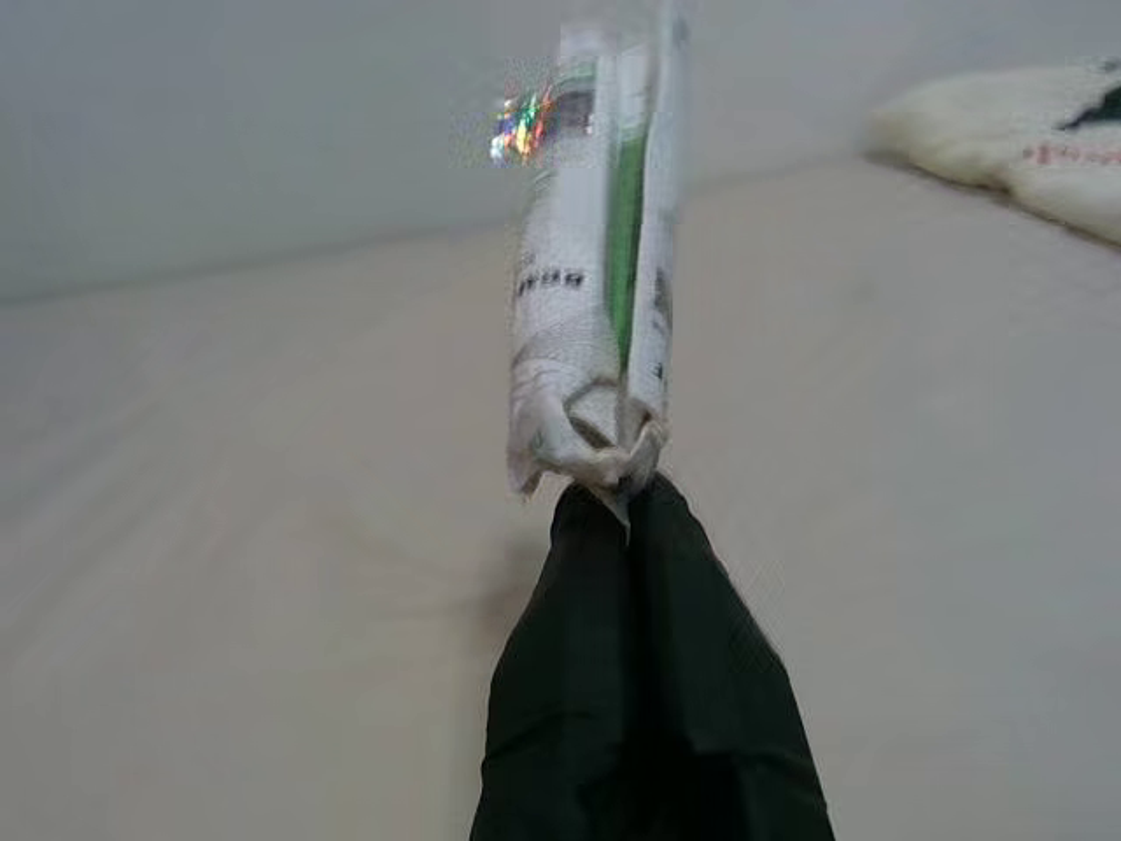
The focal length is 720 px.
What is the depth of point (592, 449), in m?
0.096
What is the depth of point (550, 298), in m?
0.122
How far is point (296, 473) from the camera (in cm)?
43.1
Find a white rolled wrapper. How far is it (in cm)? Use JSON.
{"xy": [596, 298], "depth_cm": 12.2}
